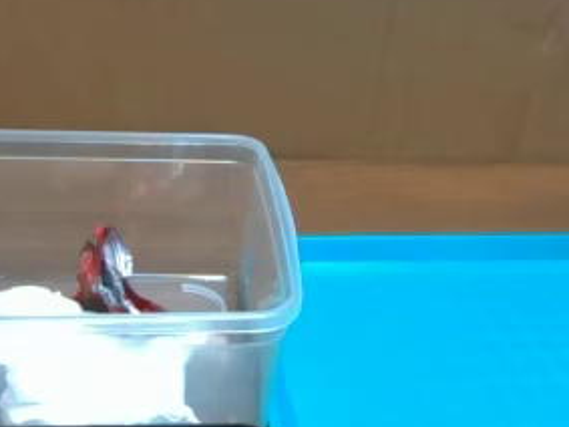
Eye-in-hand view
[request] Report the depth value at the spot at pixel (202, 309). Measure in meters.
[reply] 0.406 m
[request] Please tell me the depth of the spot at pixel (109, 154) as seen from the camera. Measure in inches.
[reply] 15.2 in
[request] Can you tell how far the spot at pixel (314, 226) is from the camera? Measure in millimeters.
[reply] 510 mm
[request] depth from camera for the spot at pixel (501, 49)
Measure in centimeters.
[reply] 61.3 cm
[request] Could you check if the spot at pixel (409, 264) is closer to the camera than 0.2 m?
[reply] no
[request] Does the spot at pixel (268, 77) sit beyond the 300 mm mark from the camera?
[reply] yes
